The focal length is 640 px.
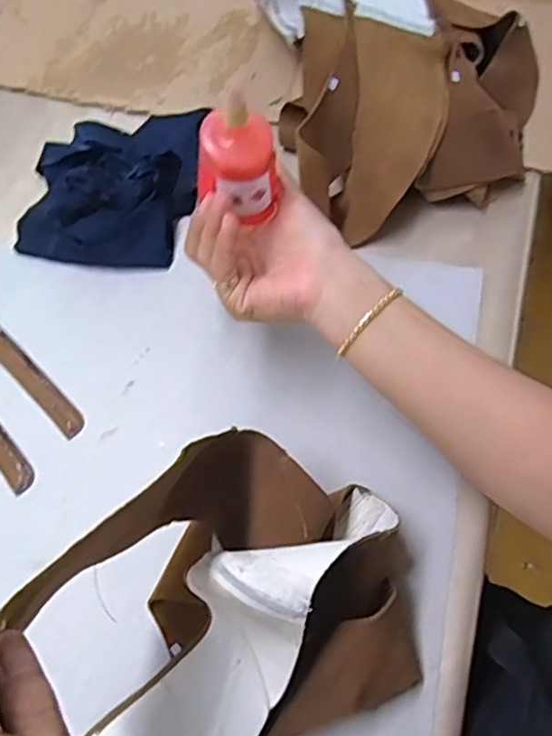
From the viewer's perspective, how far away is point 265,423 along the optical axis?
454mm

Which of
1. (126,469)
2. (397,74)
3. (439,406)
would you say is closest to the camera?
(439,406)

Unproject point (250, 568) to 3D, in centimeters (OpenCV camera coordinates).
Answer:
(-1.2, 10.4, 32.9)

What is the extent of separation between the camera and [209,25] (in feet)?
1.975

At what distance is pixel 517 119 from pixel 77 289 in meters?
0.378

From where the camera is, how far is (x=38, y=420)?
1.516 feet

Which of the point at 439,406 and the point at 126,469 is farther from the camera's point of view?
the point at 126,469

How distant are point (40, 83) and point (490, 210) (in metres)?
0.413

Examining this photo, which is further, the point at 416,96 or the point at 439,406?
the point at 416,96

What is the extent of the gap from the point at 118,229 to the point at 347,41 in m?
0.223

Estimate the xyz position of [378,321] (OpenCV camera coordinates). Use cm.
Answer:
(6.3, -2.8, 39.0)

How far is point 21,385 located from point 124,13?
14.50 inches

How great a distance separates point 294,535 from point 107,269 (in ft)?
0.873

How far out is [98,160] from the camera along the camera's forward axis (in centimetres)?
52.1

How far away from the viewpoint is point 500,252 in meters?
0.500

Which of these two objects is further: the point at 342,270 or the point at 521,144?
the point at 521,144

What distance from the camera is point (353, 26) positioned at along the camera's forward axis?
488mm

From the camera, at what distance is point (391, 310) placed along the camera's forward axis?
1.289 ft

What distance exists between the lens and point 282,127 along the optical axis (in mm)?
552

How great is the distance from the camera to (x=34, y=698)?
8.84 inches

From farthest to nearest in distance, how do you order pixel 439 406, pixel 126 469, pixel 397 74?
1. pixel 397 74
2. pixel 126 469
3. pixel 439 406

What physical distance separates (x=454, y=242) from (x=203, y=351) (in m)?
0.217

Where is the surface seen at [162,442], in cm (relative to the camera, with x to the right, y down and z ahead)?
(-7.8, 5.2, 45.1)
